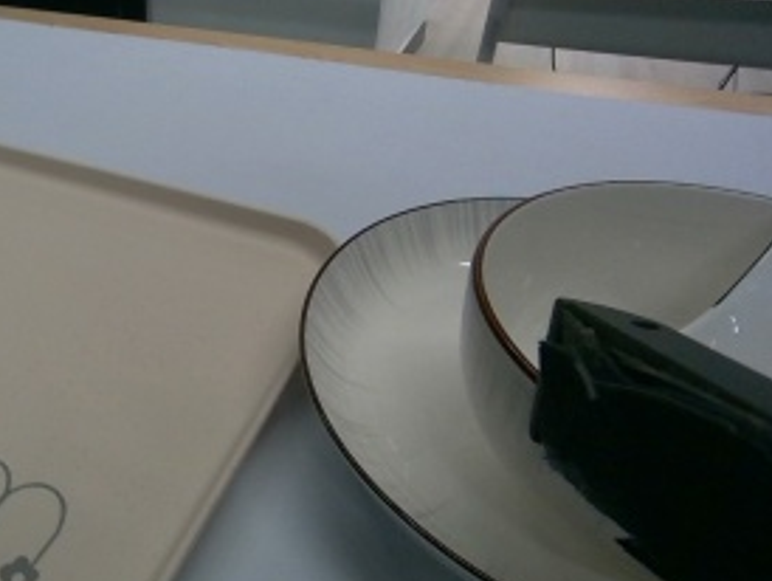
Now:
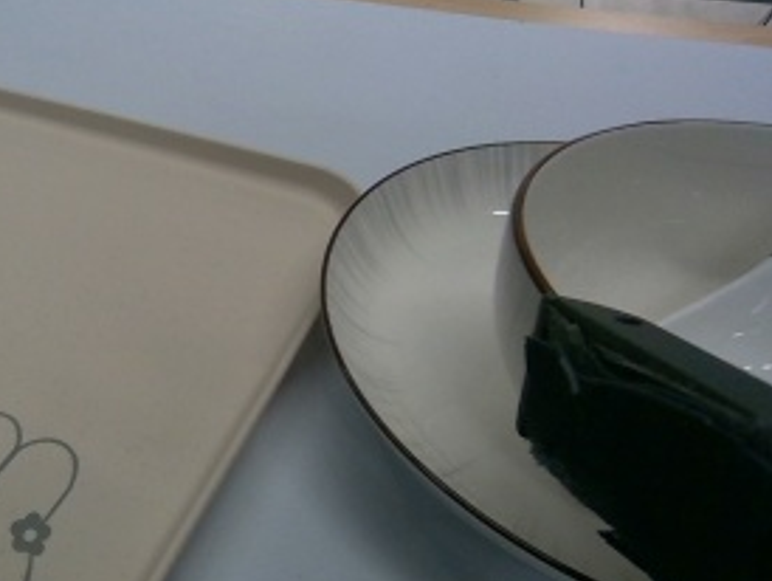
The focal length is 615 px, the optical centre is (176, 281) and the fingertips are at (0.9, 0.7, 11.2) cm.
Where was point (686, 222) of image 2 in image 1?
[638, 274]
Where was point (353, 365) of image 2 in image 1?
[330, 409]
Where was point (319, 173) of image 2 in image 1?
[300, 226]
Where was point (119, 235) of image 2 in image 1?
[108, 285]
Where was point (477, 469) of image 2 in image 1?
[451, 512]
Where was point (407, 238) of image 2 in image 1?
[382, 288]
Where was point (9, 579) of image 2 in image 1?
out of view
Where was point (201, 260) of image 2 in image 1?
[186, 309]
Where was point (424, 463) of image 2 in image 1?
[399, 506]
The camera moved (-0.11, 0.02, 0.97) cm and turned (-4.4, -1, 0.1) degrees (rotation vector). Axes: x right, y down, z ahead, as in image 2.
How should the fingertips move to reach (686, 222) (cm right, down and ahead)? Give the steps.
Match in image 1: (638, 274)
Lens distortion: small
Without the rotation = (638, 274) rotated by (4.4, 1, -0.1) degrees = (657, 225)
Disparity in x = 657 - 686 = -29 px
Pixels from centre = 657 - 176 = 481 px
Depth = (focal length * move right - pixels from centre * move ahead) / disparity = (615 * (-0.11) - 481 * 0.97) / (-29) = (-67.65 - 466.57) / (-29) = -534.22 / (-29) = 18.4 cm
Right of the camera = (x - centre x) * depth / focal length = (686 - 176) * 18.4 / 615 = 15.3 cm
Down from the camera = (y - centre y) * depth / focal length = (222 - 281) * 18.4 / 615 = -1.8 cm
From the fingertips = (right, down, depth) - fingertips = (15.3, -1.8, 18.4) - (0.9, 0.7, 11.2) = (14.4, -2.5, 7.2) cm
Between the fingers? no
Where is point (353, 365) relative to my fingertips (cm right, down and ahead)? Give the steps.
Match in image 1: (330, 409)
Lens distortion: small, but the point shifts too little to triangulate reliably
Depth: about 17.5 cm
Right of the camera = (x - centre x) * depth / focal length = (353 - 176) * 17.5 / 615 = 5.0 cm
Down from the camera = (y - centre y) * depth / focal length = (365 - 281) * 17.5 / 615 = 2.4 cm
From the fingertips = (right, down, depth) - fingertips = (5.0, 2.4, 17.5) - (0.9, 0.7, 11.2) = (4.1, 1.7, 6.3) cm
Between the fingers? no
